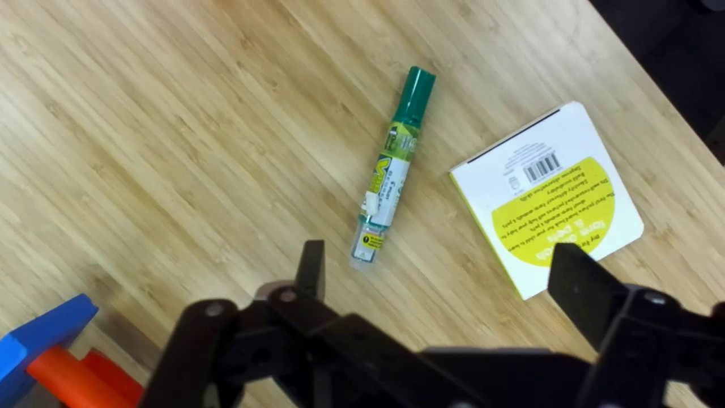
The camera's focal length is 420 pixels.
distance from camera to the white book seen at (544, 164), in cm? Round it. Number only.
27
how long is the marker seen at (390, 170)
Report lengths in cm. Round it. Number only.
13
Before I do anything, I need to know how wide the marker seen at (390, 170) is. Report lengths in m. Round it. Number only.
0.02
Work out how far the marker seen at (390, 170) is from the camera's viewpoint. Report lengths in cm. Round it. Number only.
26
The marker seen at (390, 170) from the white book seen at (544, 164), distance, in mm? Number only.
99
